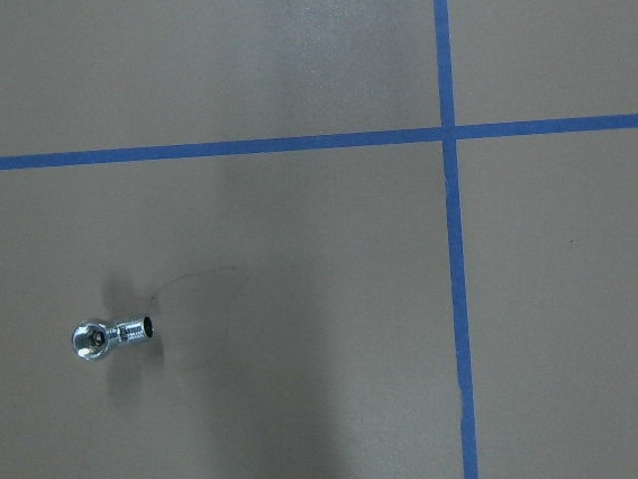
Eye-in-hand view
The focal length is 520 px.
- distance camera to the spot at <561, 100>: 38 cm
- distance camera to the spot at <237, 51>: 40 cm
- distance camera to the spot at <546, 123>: 38 cm
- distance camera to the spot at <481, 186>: 38 cm
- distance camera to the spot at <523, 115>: 38 cm
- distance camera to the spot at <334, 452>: 38 cm
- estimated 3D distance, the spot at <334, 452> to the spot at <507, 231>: 21 cm
